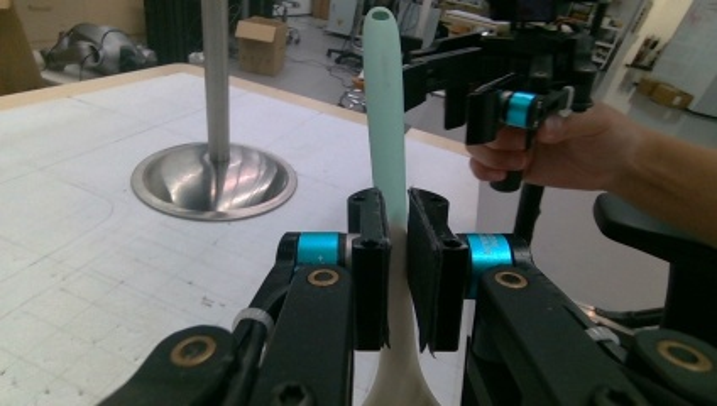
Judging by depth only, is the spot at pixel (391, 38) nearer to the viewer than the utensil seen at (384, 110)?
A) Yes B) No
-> B) No
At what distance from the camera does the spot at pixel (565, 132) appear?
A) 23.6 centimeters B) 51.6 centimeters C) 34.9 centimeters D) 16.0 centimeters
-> A) 23.6 centimeters
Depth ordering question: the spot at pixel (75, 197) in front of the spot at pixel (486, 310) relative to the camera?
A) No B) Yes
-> A) No
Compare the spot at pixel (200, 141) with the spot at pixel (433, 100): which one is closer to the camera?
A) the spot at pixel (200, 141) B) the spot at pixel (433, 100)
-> A) the spot at pixel (200, 141)
